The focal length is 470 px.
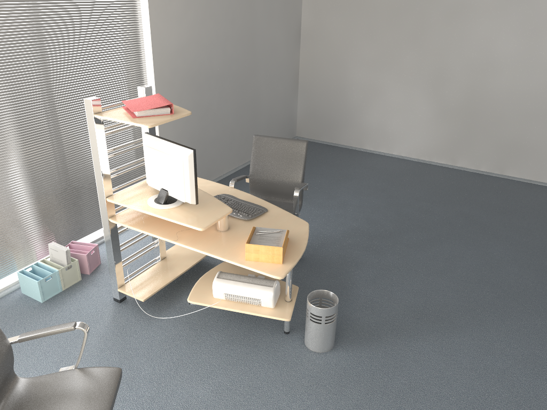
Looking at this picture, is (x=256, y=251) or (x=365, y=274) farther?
(x=365, y=274)

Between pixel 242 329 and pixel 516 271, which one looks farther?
pixel 516 271

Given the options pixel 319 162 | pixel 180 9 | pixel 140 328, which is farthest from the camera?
pixel 319 162

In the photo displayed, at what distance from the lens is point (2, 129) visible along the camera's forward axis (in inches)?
137

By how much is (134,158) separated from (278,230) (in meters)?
2.26

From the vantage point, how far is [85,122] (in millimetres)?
4094

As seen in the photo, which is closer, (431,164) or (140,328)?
(140,328)

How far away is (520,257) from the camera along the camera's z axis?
4.40m

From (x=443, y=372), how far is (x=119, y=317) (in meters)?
2.29

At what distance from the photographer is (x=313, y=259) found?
14.0ft

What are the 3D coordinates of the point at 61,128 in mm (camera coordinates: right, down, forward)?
(-1744, -629, 3890)

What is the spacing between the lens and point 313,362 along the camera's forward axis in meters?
3.12

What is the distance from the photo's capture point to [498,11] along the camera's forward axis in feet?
18.4

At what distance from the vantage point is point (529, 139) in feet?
19.5

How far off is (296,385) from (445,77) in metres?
4.75

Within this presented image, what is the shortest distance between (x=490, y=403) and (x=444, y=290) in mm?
1162

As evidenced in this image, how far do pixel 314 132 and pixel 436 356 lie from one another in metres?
4.77

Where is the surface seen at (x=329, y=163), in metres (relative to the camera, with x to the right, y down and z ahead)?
(0.78, -0.58, 6.58)

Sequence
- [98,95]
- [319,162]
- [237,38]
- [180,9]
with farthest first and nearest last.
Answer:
1. [319,162]
2. [237,38]
3. [180,9]
4. [98,95]

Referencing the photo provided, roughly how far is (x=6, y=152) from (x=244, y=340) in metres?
2.25

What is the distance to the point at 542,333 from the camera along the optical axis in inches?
135

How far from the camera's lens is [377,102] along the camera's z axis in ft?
22.1

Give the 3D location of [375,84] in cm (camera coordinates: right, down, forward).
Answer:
(143, -170, 666)
